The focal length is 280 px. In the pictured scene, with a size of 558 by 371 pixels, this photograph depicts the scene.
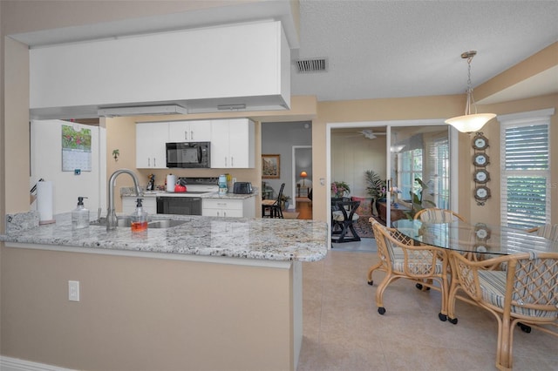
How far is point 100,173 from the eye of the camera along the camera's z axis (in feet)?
12.3

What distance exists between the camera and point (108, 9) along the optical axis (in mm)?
1665

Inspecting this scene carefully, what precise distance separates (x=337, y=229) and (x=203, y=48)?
426 centimetres

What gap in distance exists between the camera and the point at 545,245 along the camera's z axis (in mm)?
2104

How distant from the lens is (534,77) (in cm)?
281

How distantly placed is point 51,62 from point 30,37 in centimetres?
17

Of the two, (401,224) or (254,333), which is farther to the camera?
(401,224)

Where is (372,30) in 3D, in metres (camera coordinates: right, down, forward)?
(0.78, -1.29, 2.36)

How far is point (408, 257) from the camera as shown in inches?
102

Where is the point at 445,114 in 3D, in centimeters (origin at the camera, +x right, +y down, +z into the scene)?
(247, -106, 423)

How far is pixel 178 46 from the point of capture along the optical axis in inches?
67.6

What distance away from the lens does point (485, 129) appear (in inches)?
156

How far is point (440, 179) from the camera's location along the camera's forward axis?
4.45 m

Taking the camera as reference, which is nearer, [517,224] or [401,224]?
[401,224]

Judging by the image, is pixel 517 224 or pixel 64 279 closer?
pixel 64 279

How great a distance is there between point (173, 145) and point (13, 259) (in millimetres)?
2901

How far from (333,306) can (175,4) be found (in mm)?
2606

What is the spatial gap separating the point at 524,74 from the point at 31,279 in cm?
450

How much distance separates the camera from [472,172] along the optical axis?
408 cm

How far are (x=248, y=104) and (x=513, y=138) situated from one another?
12.5ft

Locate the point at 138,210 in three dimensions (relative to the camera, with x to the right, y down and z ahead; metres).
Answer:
(-0.90, 0.16, 1.83)

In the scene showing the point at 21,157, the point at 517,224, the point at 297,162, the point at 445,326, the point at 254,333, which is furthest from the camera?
the point at 297,162

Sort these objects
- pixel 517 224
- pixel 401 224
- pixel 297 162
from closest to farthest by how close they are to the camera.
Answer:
pixel 401 224 → pixel 517 224 → pixel 297 162
